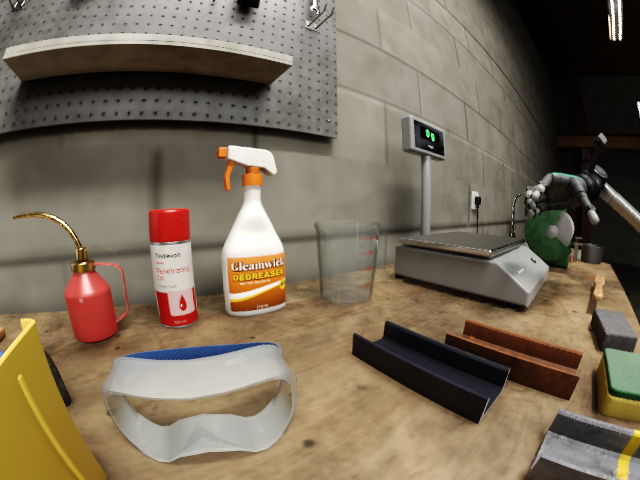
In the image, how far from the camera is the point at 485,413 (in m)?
0.167

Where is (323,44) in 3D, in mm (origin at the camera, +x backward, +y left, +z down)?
(-552, -9, -499)

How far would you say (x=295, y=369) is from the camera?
0.269 meters

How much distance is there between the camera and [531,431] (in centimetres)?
13.1

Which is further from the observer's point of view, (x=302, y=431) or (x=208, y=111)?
(x=208, y=111)

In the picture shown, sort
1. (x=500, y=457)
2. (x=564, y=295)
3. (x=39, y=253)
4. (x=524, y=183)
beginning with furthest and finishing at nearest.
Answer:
(x=524, y=183) → (x=564, y=295) → (x=39, y=253) → (x=500, y=457)

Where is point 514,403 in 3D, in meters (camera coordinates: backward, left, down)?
(-0.172, -0.185, 0.156)

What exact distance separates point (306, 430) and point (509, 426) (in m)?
0.176

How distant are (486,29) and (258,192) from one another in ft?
7.426

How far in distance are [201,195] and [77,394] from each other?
40.1cm

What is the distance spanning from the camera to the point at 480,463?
0.391 ft

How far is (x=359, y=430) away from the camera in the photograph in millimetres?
176

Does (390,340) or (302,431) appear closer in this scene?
(302,431)

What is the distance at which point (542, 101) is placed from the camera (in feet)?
9.162

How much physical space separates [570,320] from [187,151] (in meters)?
0.768

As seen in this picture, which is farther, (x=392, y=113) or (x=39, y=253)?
(x=392, y=113)

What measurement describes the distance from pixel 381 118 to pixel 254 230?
21.60 inches

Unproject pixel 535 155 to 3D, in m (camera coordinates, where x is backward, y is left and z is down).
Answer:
(-2.127, -2.345, -0.919)

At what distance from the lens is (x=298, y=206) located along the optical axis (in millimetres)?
599

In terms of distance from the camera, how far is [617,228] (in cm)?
379.6

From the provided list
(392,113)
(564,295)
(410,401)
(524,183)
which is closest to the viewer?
(410,401)

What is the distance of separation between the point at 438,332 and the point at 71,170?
0.671 m

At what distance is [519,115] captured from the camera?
5.578 feet
